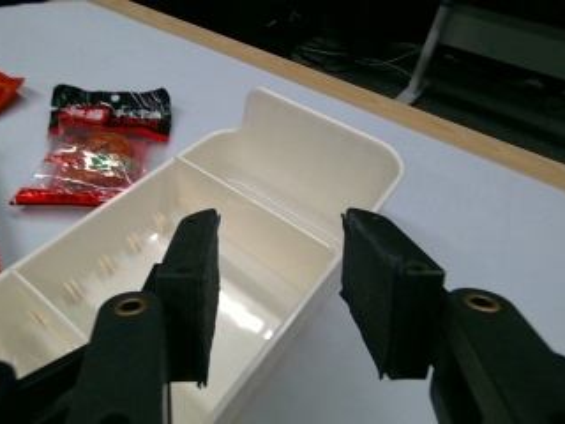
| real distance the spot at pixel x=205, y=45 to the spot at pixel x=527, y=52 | 144cm |
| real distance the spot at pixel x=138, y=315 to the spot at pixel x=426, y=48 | 178cm |
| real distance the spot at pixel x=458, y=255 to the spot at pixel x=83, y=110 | 36cm |
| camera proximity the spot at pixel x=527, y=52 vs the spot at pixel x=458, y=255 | the spot at pixel x=458, y=255 |
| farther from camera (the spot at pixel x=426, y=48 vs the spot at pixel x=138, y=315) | the spot at pixel x=426, y=48 |
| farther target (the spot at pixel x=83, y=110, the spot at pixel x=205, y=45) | the spot at pixel x=205, y=45 |
